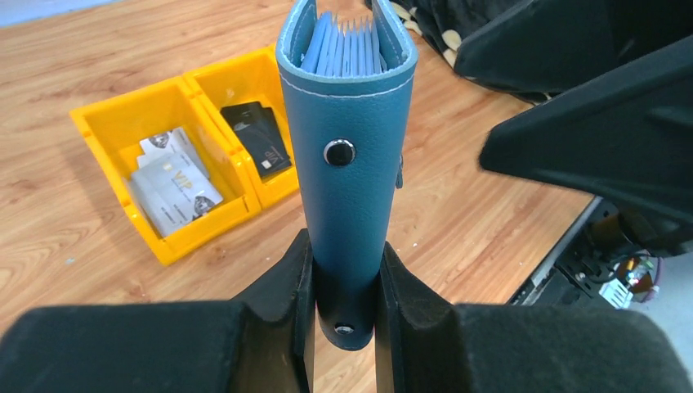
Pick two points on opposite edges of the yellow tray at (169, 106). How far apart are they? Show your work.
True size ≈ 18.6 cm
Opposite edges: (171, 80), (220, 233)
Size in the image = √((220 − 171)² + (233 − 80)²) = 161 px
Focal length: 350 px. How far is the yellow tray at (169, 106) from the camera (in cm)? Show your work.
Distance from the camera = focal length × true size ÷ size in the image = 350 × 18.6 ÷ 161 = 40.4 cm
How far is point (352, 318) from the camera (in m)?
0.118
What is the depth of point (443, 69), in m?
0.657
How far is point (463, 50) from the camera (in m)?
0.125
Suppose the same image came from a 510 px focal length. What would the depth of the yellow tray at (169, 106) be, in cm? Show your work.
Distance from the camera = focal length × true size ÷ size in the image = 510 × 18.6 ÷ 161 = 58.9 cm
